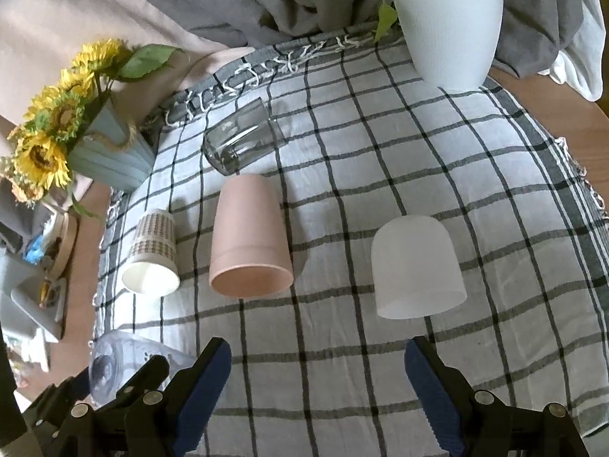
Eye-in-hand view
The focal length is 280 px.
Input: If the photo were rotated a quarter turn clockwise, would the white plant pot at pixel [458, 57] end up nearer the top or bottom?
Output: Bottom
Input: Turning the picture a quarter turn clockwise, is the small white cup at pixel [415, 268] then above or below the tan cup at pixel [251, 256]?
Output: Below
Input: Held up as a printed transparency and seen from its printed side, which side of the tan cup at pixel [251, 256] would the small white cup at pixel [415, 268] be on, left or right?
Output: Right
Input: If you cut the picture in two and binned the half without the part of the white plant pot at pixel [458, 57], which half, left or right, did you bin?
Output: Left
